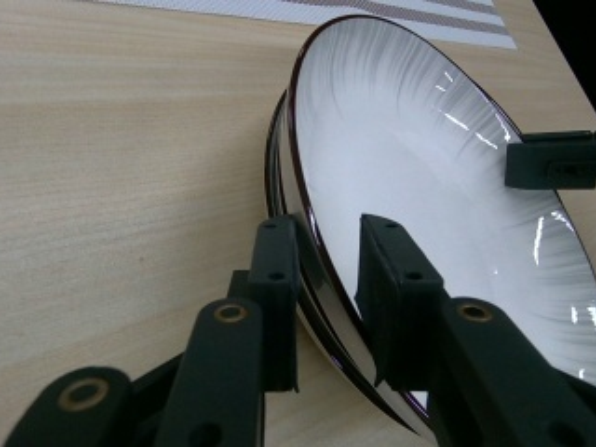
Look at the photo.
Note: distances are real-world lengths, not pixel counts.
How far is the point at (222, 412) located from the point at (459, 136)? Roughly is fine. Answer: 21 cm
Does the gap between the lens and the point at (148, 244) exceed 20 cm? Write 1 for yes and 0 for no. Answer: 0
How far from the camera would you say the point at (222, 412) is? Roughly is fine. Answer: 5 cm
If you stretched a string from the point at (513, 43) straight to the point at (459, 146), how long would it be? Roughly is fine. Answer: 24 cm
does the point at (459, 146) exceed 9 cm in distance from the camera
Write 1 for yes and 0 for no. Answer: 1
How far are the point at (518, 205) and the point at (386, 174) from each other? Roughly is fine. Answer: 8 cm
